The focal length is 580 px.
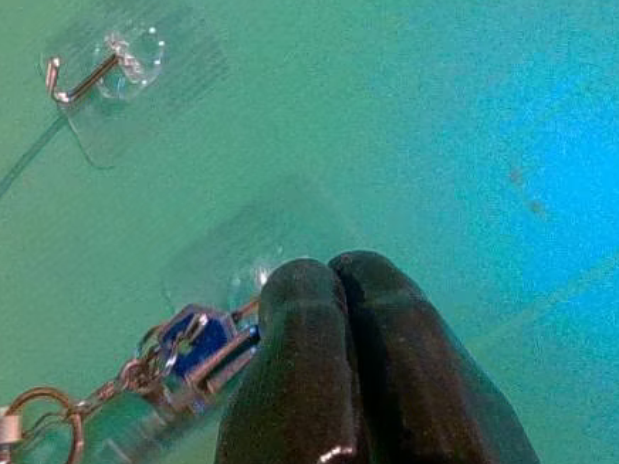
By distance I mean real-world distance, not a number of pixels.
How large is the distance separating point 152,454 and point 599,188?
0.410ft

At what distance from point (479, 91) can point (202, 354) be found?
0.307 ft

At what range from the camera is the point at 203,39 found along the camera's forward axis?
17.1cm

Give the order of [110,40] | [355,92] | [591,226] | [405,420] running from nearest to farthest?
[405,420] < [591,226] < [355,92] < [110,40]

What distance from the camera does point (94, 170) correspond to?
17.3 centimetres

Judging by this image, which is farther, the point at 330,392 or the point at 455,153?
the point at 455,153

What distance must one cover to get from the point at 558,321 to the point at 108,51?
15.1cm

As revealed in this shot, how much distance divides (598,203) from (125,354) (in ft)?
0.404

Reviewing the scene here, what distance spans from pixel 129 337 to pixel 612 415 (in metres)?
0.118

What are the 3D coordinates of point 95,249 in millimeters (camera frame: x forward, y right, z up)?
(166, -62, -5)

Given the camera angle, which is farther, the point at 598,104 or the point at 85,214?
the point at 85,214

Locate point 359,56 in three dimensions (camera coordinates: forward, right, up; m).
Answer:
(0.154, 0.013, 0.047)

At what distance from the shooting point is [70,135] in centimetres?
17.9

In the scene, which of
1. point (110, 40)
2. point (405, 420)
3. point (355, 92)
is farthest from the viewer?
point (110, 40)

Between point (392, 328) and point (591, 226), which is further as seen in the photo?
point (591, 226)

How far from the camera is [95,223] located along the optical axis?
0.552ft

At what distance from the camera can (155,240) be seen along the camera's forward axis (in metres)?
0.161

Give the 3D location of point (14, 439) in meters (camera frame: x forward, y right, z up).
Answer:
(0.157, -0.083, -0.058)

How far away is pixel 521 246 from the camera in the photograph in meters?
0.132

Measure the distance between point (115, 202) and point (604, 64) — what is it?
133 millimetres

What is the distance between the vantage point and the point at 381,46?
15.3cm

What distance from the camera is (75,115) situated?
0.180 metres

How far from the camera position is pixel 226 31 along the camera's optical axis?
0.169 m
